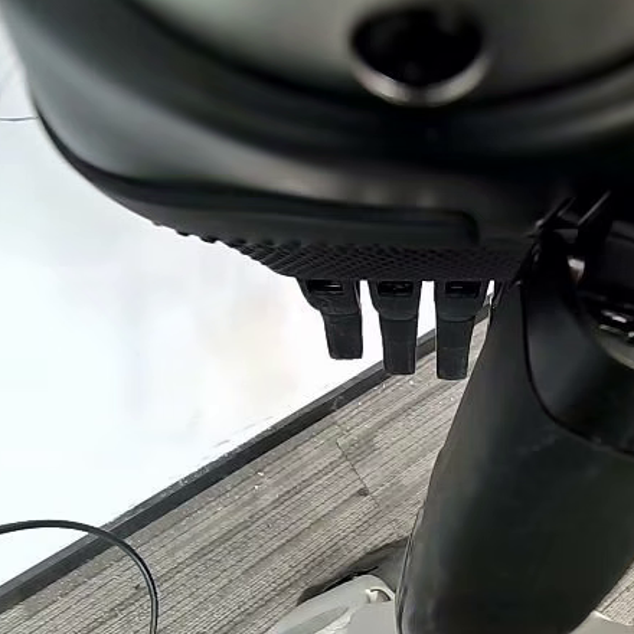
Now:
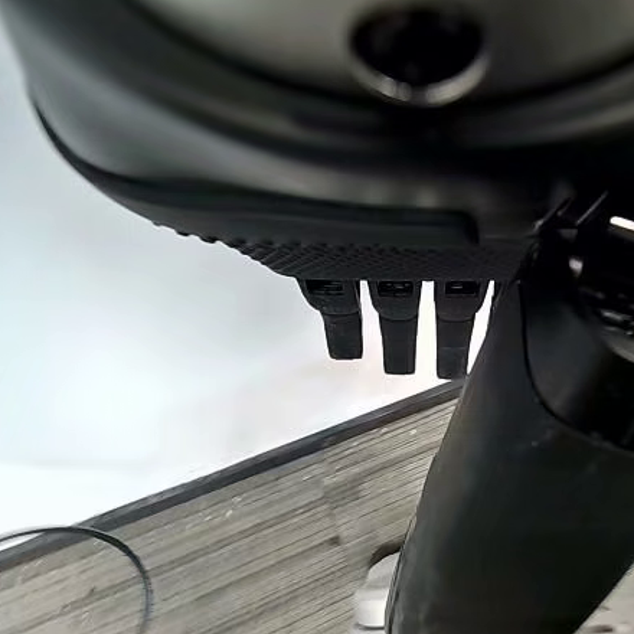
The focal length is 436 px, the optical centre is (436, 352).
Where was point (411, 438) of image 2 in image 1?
[411, 387]
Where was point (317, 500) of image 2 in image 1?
[337, 460]
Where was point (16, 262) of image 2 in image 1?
[64, 210]
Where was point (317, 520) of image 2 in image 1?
[340, 479]
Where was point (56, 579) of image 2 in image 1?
[95, 589]
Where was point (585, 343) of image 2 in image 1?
on the gripper
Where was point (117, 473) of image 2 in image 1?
[145, 458]
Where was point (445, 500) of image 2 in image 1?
on the gripper
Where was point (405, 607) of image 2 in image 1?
on the gripper
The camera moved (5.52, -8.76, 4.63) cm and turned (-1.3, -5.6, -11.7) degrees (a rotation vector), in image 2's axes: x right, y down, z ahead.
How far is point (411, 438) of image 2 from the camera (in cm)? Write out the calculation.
Same point in image 1: (411, 387)
Lens distortion: small
Corrected for the turn = (411, 387) rotated by (1.3, 5.6, 11.7) degrees = (448, 376)
Disparity in y = 376 - 438 = -62 px
Pixels from centre = 376 - 352 = 24 px
Depth = (focal length * move down - pixels from centre * move ahead) / disparity = (436 * (-8.76) - 24 * 4.63) / (-62) = (-3819.36 - 111.12) / (-62) = -3930.48 / (-62) = 63.4 cm
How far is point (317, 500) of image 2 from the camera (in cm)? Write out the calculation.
Same point in image 1: (337, 460)
Lens distortion: small
Corrected for the turn = (337, 460) rotated by (1.3, 5.6, 11.7) degrees = (363, 430)
Disparity in y = 430 - 500 = -70 px
Pixels from centre = 430 - 352 = 78 px
Depth = (focal length * move down - pixels from centre * move ahead) / disparity = (436 * (-8.76) - 78 * 4.63) / (-70) = (-3819.36 - 361.14) / (-70) = -4180.5 / (-70) = 59.7 cm
